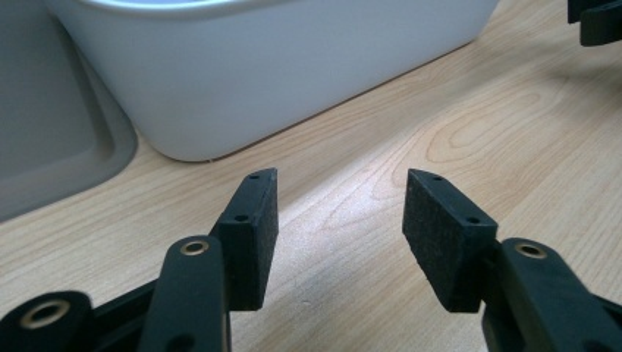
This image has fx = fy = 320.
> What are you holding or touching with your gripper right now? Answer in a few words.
Nothing, the gripper is empty.
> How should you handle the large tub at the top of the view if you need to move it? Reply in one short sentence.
Grip it firmly by its rim and keep it level as you move it.
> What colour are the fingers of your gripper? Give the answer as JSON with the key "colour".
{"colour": "black"}
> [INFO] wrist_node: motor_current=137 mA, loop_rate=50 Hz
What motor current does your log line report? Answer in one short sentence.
The log reports a motor current of 137 mA.
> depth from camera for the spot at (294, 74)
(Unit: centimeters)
14.7
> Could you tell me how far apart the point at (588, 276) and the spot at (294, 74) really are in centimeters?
15.7
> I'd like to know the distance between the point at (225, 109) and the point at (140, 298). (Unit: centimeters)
8.8
